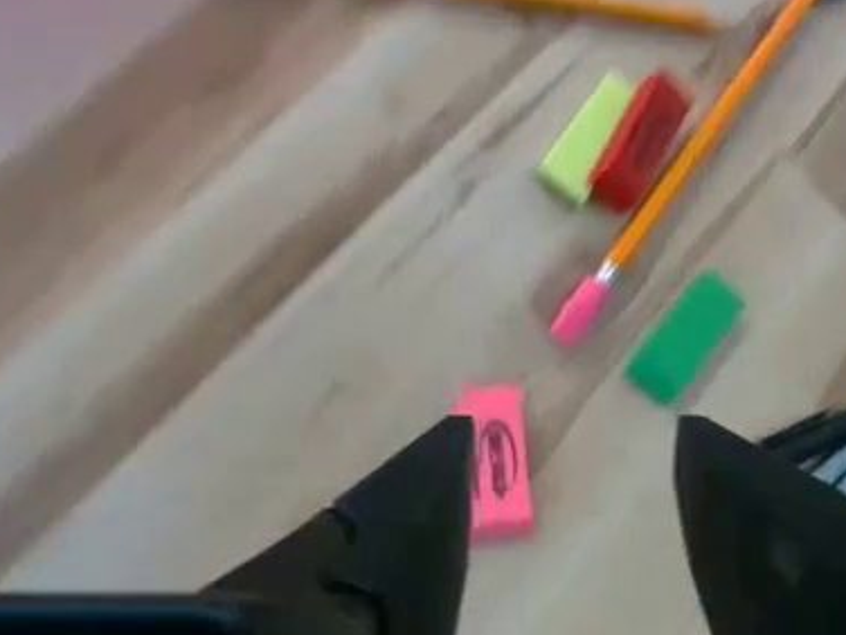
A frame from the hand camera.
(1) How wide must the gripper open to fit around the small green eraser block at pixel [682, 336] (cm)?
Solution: 2.2 cm
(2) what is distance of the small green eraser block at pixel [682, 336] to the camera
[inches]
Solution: I'd say 10.3 in.
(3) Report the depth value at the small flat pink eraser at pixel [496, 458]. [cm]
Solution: It's roughly 24.1 cm from the lens.
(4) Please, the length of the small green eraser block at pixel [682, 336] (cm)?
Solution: 5.2 cm, roughly.
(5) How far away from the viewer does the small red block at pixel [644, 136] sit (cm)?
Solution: The depth is 25.6 cm.
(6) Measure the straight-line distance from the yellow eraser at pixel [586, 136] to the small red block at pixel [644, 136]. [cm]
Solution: Estimated: 2.1 cm.
